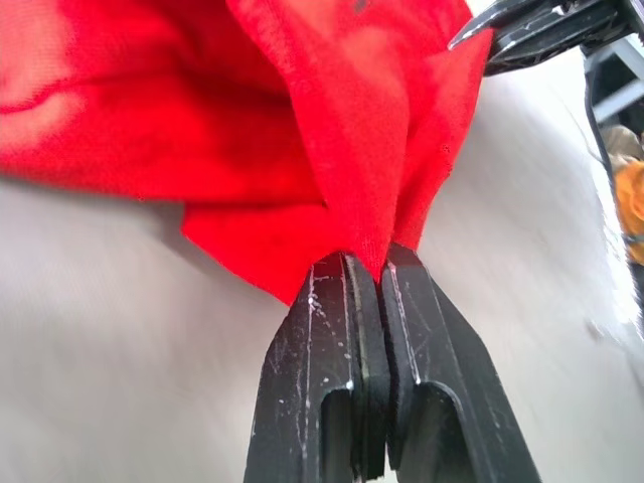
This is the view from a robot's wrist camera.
1. How far off is the spot at (202, 362) from whoever took this picture? Measure in inches.
I'd say 4.2 in.
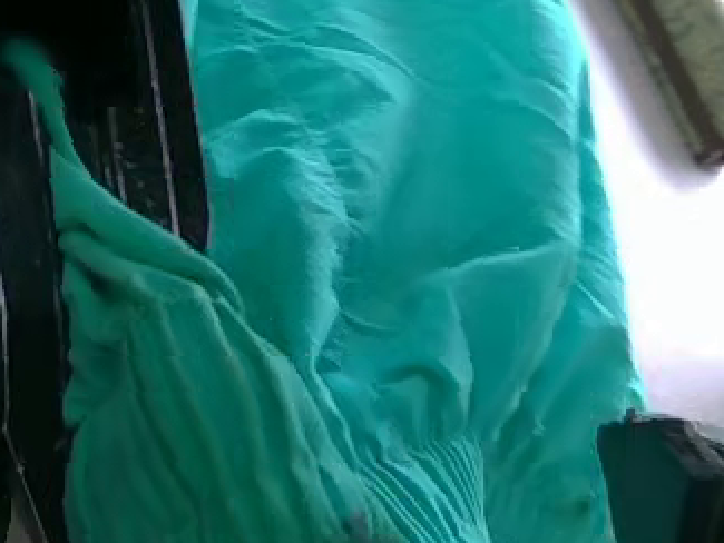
2. How far off is the spot at (633, 510) from whoever took this picture? Measure in inches.
I'd say 3.8 in.
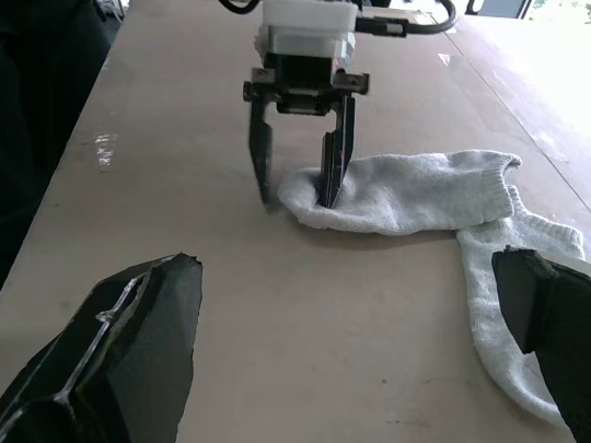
3. How far off is the spot at (243, 228) from whoever took this picture? Measure in inches.
I'd say 10.5 in.
